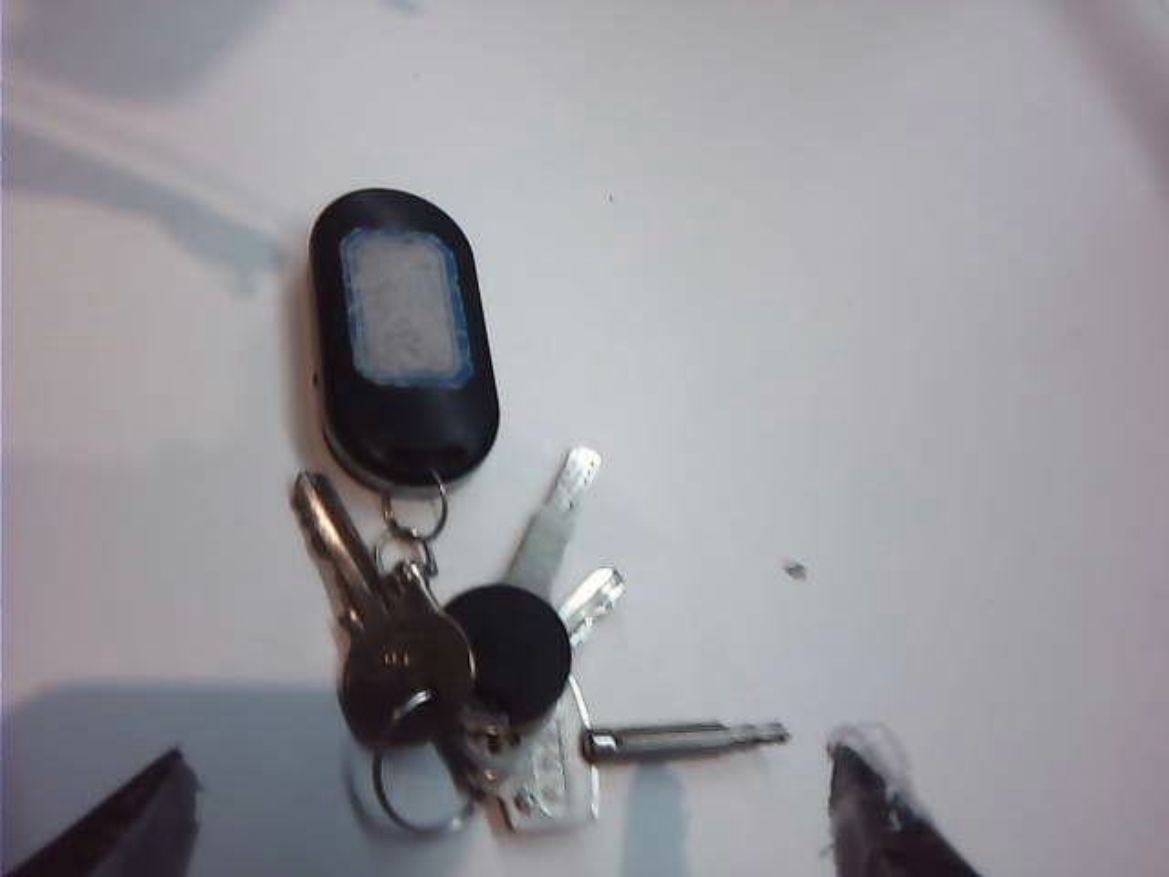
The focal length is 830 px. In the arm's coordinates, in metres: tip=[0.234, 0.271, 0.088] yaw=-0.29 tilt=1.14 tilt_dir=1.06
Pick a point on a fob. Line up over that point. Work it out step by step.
Fob: pixel (404, 366)
Spot straight below the gripper: (395, 811)
Gap right in the picture: about -0.014 m
Gap up in the picture: about 0.077 m
Picture right, in the arm's axes = (cos(yaw), sin(yaw)) = (cos(-0.29), sin(-0.29)) = (0.958, -0.286)
Picture up, in the arm's axes = (-sin(yaw), cos(yaw)) = (0.286, 0.958)
Move = gap right * picture right + gap up * picture up = -0.014 * (0.958, -0.286) + 0.077 * (0.286, 0.958) = (0.009, 0.078) m
Goal = tip + move = (0.234, 0.271) + (0.009, 0.078) = (0.243, 0.349) m
Length of the move = sqrt(0.009^2 + 0.078^2) = 0.079 m
Lined up already (within 0.02 m)? 0.079 >= 0.02, so no
